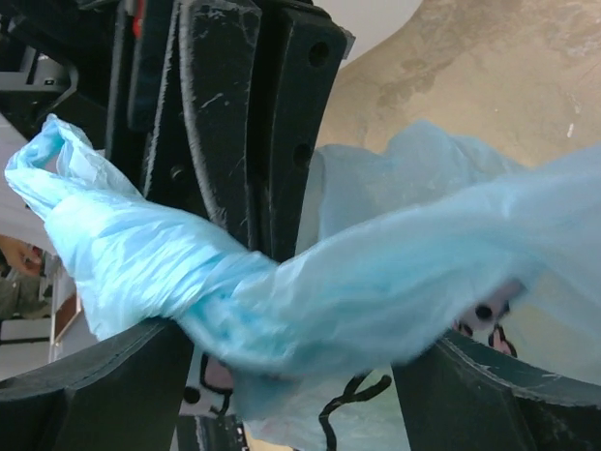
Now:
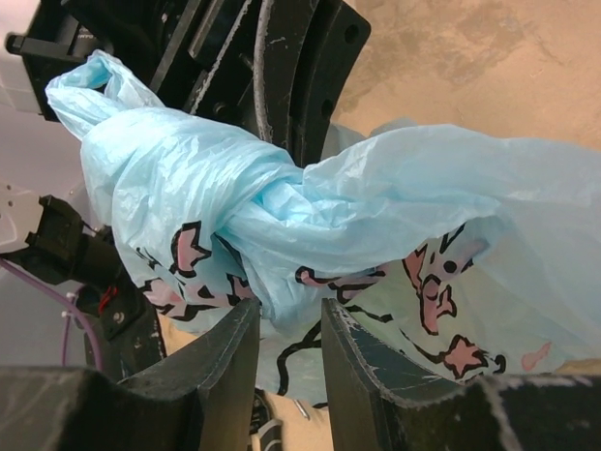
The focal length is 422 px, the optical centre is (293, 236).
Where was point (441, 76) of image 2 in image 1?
[550, 46]
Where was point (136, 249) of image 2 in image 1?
moved
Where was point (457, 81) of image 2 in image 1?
[572, 54]
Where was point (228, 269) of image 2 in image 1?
moved
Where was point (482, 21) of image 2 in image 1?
out of view
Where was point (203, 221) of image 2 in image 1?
moved
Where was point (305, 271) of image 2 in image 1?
moved
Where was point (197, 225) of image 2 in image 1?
moved
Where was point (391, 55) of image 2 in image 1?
[480, 12]
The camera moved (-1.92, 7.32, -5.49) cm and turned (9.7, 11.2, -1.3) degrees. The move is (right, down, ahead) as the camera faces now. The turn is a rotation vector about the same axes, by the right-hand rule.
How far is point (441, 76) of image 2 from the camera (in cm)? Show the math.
Match in image 1: (550, 46)
Lens distortion: small
Corrected for the turn = (550, 46) rotated by (-9.7, -11.2, 1.3) degrees = (440, 143)
Shift in y = 143 - 76 = 67 px
Pixels from centre = 143 - 236 = -93 px
Depth = (focal length * move down - pixels from centre * move ahead) / shift = (422 * 7.32 - (-93) * (-5.49)) / 67 = (3089.04 - 510.57) / 67 = 2578.47 / 67 = 38.5 cm
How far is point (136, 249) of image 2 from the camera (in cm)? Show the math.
Match in image 1: it moved, so can't triangulate
Depth by eye ≈ 14.2 cm
